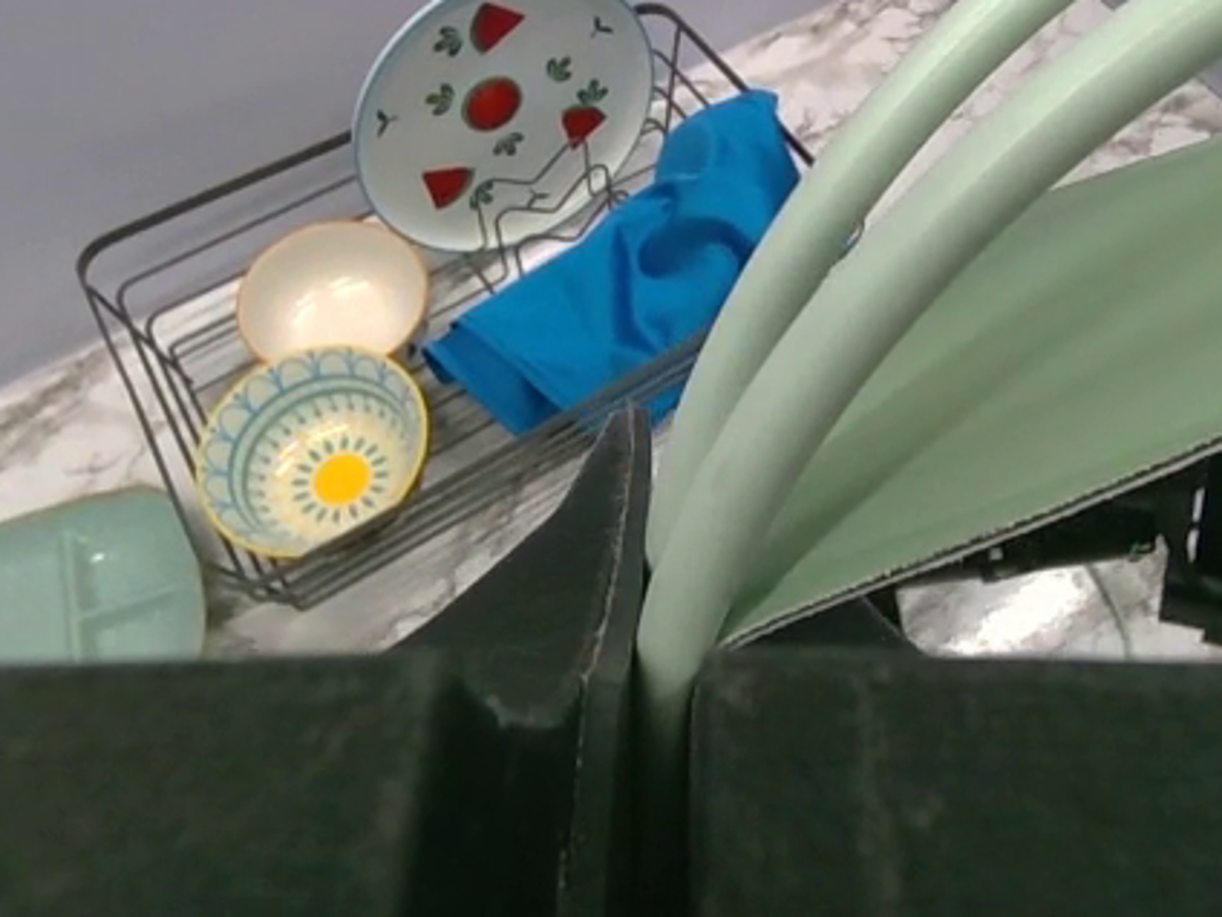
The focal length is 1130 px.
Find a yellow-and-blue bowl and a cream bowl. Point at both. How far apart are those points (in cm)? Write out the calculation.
Yellow-and-blue bowl: at (318, 448), depth: about 64.2 cm
Cream bowl: at (332, 289), depth: about 70.7 cm
Difference in the image plane: about 9.3 cm
Depth difference = 70.7 - 64.2 = 6.5 cm
Distance = sqrt(difference in the image plane^2 + depth difference^2) = sqrt(9.3^2 + 6.5^2) = 11.3 cm
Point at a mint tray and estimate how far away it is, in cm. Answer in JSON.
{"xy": [24, 598], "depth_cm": 63.2}
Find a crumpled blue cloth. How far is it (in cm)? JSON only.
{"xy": [629, 295], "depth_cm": 66.6}
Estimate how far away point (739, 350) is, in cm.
9.0
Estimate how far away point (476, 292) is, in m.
0.747
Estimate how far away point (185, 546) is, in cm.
64.3
